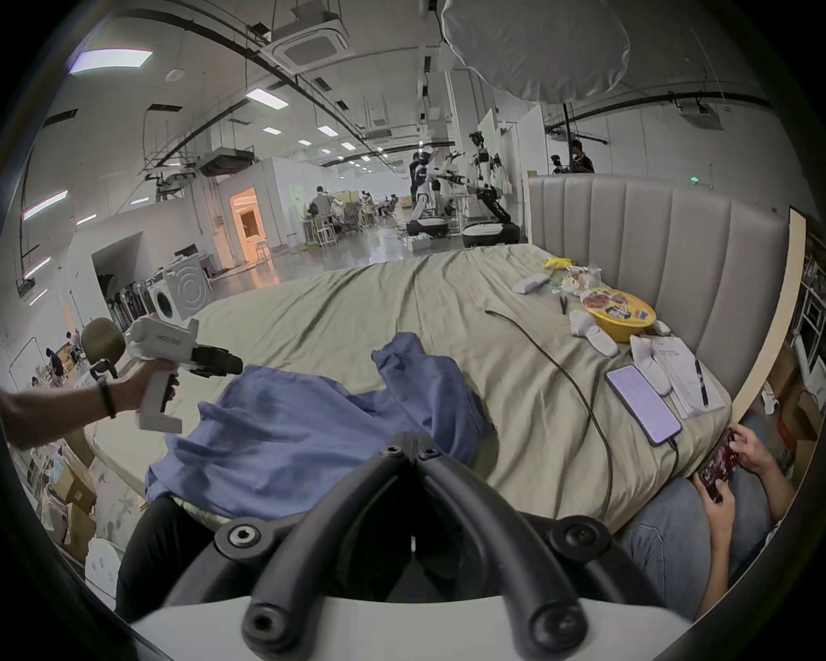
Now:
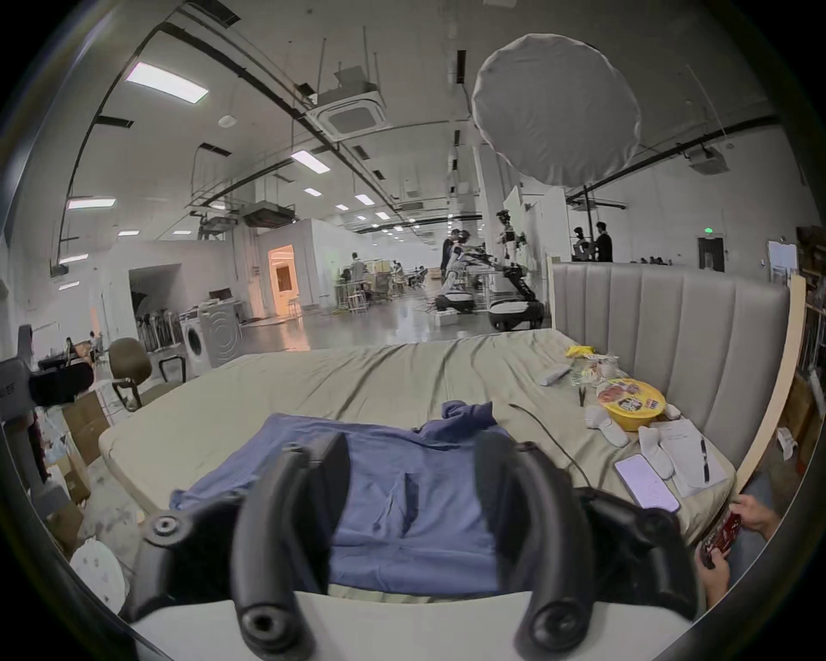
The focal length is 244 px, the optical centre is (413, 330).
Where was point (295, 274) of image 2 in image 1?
[260, 218]
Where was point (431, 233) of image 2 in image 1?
[401, 161]
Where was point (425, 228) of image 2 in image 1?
[394, 156]
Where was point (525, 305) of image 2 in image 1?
[500, 227]
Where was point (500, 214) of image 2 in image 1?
[473, 135]
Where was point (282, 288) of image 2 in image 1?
[248, 234]
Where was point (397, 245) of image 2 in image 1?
[366, 176]
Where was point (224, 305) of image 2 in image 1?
[189, 259]
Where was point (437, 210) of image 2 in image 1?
[406, 137]
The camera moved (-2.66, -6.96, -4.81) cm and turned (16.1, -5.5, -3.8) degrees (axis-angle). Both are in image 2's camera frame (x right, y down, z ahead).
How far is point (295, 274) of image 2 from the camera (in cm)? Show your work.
Same point in image 1: (260, 218)
Lens distortion: too large to triangulate
Estimated depth ~ 712.0 cm
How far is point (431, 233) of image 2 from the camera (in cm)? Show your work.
Same point in image 1: (401, 161)
Lens distortion: too large to triangulate
Estimated depth ~ 752.0 cm
